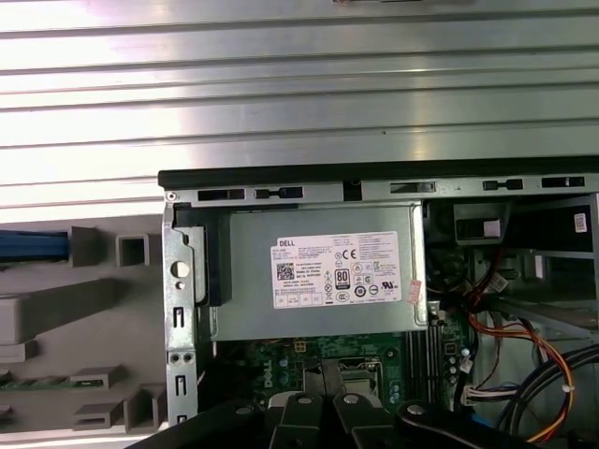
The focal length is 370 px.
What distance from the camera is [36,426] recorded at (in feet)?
1.187

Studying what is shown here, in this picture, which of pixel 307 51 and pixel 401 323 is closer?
pixel 401 323

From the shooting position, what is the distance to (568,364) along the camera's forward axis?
0.289 m

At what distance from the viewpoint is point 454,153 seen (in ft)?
1.275

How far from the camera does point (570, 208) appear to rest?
249mm

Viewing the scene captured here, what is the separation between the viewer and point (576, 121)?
0.392 meters

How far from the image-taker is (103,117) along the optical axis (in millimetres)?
381

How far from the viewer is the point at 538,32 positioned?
1.294 feet

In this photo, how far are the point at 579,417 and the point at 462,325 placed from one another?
15.0 centimetres

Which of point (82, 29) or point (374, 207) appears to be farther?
point (82, 29)

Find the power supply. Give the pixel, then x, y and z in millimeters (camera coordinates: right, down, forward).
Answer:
[318, 280], at (11, 31, 223)

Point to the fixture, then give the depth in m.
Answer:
(56, 309), 0.275 m

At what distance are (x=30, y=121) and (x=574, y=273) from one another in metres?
0.576

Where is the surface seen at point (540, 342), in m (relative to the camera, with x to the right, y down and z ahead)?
(0.200, 0.095, 0.304)

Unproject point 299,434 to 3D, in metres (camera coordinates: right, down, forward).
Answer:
(0.000, 0.050, 0.089)

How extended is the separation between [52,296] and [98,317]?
0.344ft

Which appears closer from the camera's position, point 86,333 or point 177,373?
point 177,373

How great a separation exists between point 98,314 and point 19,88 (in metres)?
0.249

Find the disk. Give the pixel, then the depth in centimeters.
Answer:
(33,246), 29.0 centimeters

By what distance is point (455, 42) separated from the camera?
15.46 inches
